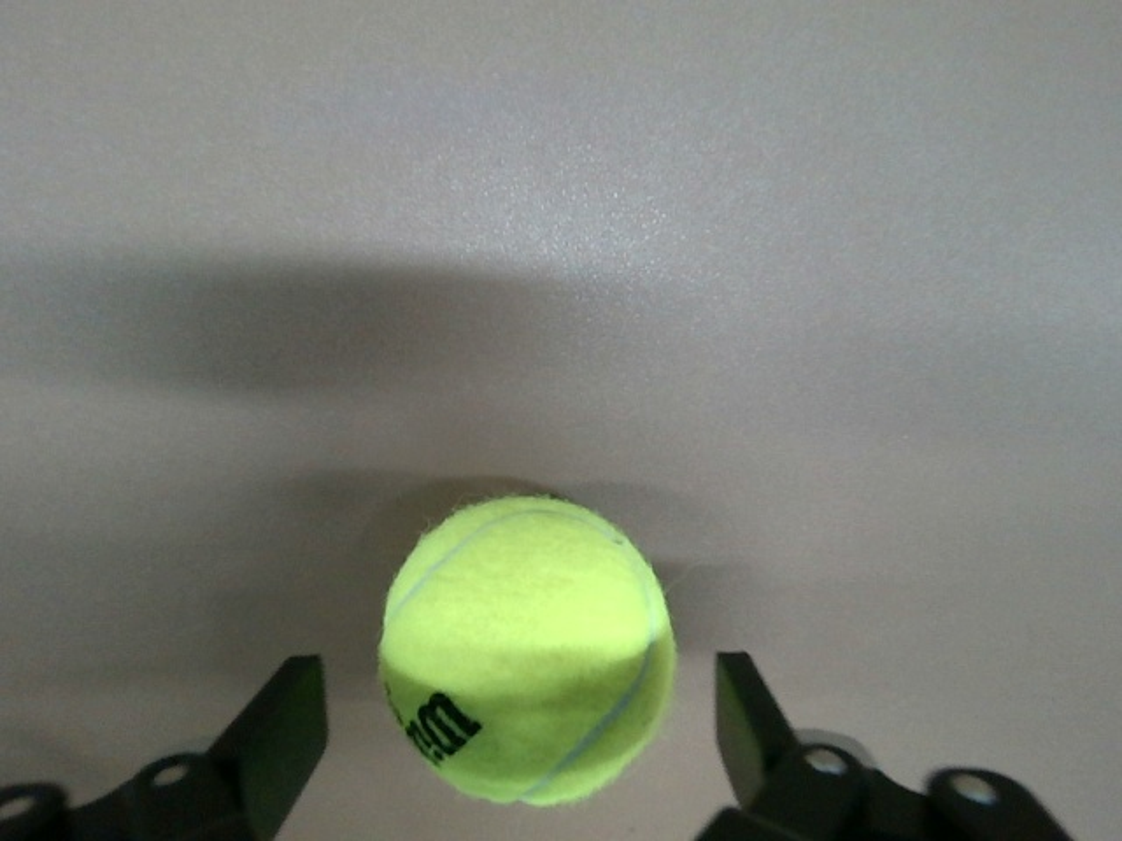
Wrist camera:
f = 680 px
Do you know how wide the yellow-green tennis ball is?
6 centimetres
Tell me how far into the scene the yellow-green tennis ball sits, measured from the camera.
13 centimetres
